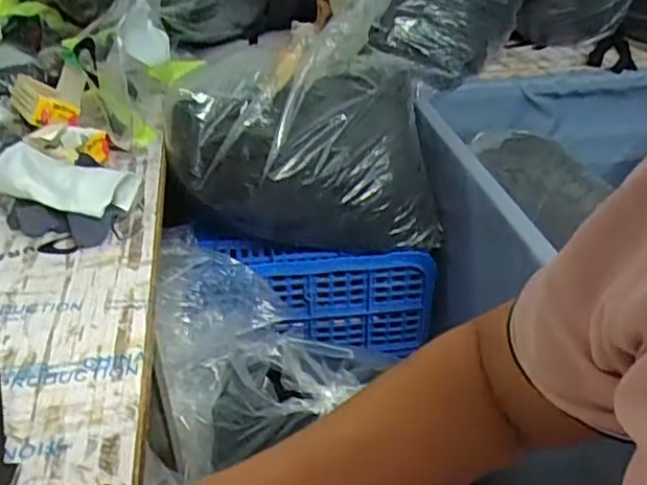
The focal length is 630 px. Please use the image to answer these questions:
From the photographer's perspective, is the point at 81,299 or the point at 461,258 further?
the point at 461,258

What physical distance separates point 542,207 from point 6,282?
2.486 feet

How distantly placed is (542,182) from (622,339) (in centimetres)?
84.6

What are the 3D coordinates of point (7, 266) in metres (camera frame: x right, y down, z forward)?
(-0.340, 0.025, 0.683)

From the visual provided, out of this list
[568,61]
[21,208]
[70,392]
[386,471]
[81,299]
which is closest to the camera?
[386,471]

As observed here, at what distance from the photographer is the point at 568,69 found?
4.280 ft

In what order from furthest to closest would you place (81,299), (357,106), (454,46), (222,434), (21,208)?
(454,46), (357,106), (222,434), (21,208), (81,299)

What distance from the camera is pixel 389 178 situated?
92.5cm

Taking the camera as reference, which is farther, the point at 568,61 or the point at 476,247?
the point at 568,61

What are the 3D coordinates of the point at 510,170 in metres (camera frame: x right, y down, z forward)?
(0.311, -0.119, 1.053)

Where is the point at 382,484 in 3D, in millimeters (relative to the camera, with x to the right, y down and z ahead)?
(34, 142, 372)

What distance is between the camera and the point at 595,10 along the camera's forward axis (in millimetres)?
1343

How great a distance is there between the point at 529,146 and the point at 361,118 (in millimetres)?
355

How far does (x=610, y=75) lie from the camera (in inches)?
50.75

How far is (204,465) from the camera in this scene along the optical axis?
0.800 metres

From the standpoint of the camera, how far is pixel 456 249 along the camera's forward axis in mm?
1014

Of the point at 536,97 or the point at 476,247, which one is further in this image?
the point at 536,97

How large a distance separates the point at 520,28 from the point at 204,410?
103.8cm

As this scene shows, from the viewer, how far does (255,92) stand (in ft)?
2.972

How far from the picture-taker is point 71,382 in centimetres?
54.4

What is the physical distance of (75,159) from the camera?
2.574 feet

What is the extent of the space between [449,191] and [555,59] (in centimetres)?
57.0

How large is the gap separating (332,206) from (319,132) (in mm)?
112
